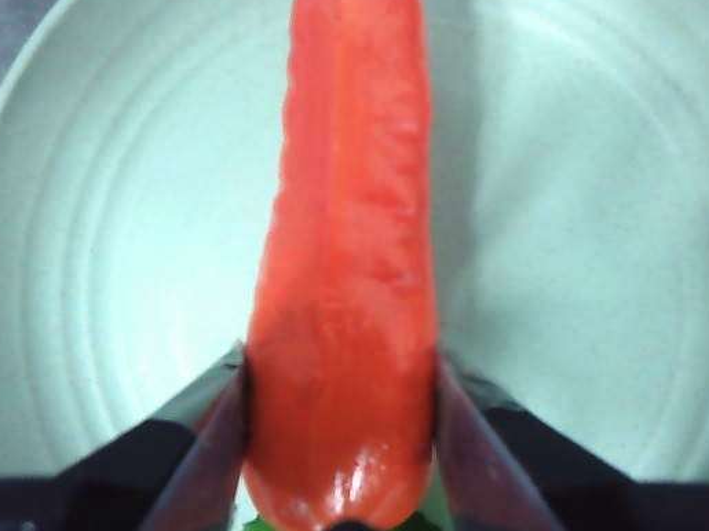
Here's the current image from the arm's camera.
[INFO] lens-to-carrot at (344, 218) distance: 11.5 centimetres
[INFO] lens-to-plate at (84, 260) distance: 16.4 centimetres
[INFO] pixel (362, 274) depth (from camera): 11.5 centimetres
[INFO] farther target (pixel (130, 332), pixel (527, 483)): Pixel (130, 332)
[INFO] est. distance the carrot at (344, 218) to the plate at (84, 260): 8.5 centimetres
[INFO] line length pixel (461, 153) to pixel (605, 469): 8.3 centimetres
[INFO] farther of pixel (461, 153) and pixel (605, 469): Pixel (461, 153)
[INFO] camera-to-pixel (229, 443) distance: 11.3 centimetres
